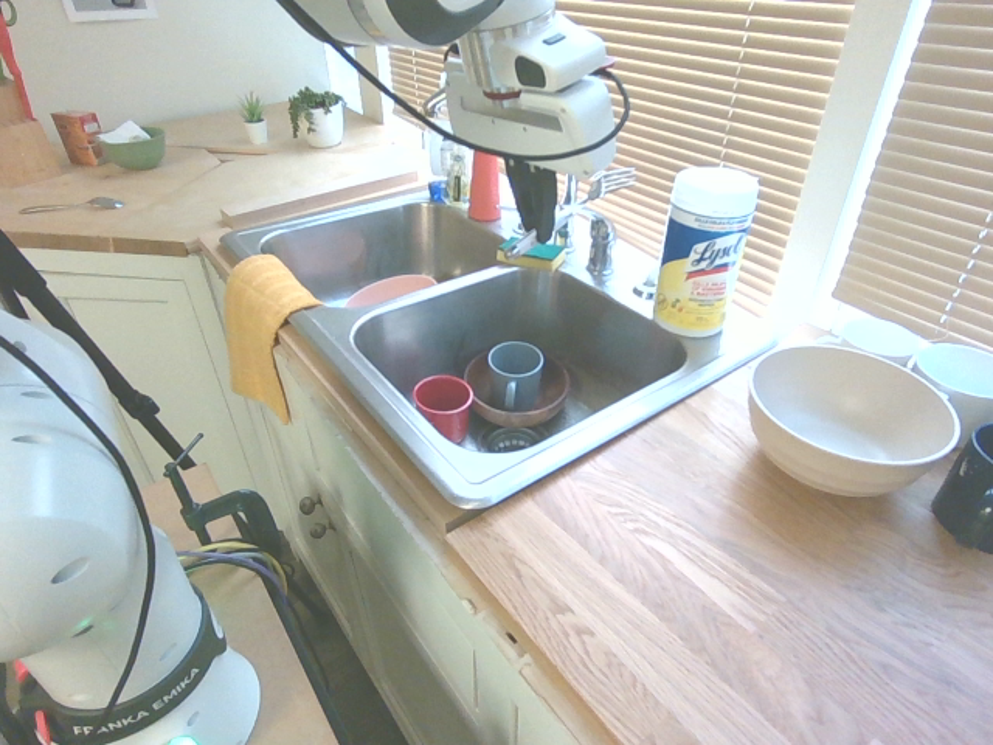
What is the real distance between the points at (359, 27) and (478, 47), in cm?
9.8
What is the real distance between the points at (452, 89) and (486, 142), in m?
0.060
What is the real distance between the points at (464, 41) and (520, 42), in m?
0.053
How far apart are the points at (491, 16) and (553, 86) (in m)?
0.073
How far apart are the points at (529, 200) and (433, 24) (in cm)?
23.0
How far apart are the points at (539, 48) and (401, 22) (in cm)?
11.4
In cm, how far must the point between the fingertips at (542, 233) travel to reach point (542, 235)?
1.6
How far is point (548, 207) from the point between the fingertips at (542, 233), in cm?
3.9
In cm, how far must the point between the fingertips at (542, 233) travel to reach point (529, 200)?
4.2
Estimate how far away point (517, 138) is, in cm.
56.3
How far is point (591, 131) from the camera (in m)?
0.494
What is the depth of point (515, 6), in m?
0.470
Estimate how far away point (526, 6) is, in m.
0.472
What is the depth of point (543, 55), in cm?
46.9
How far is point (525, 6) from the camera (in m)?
0.472
